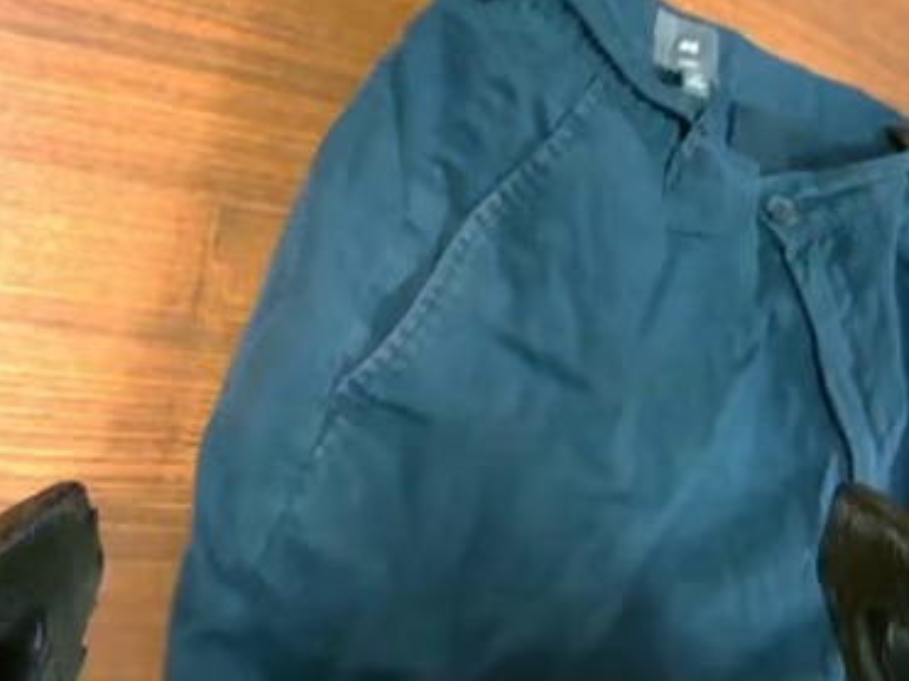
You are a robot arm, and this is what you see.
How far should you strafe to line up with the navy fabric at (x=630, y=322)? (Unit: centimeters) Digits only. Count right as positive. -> 6.9
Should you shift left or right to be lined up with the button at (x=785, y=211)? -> right
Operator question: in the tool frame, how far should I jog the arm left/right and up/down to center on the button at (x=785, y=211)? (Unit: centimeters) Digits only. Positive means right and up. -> 15.7, -8.7
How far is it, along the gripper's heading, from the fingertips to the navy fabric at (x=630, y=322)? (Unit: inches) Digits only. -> 8.4
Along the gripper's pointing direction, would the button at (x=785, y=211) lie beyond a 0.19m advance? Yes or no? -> yes
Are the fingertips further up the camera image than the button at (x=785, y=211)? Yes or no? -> no
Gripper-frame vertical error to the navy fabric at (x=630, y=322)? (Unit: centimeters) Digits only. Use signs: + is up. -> -10.4
